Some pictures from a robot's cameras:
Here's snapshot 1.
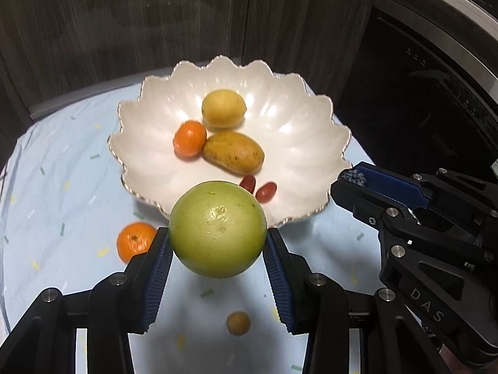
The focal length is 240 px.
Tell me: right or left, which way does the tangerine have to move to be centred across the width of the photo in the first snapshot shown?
Right.

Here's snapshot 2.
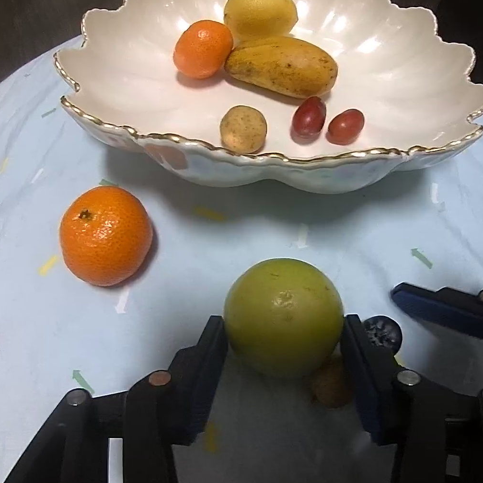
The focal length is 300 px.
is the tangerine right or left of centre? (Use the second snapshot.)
Left.

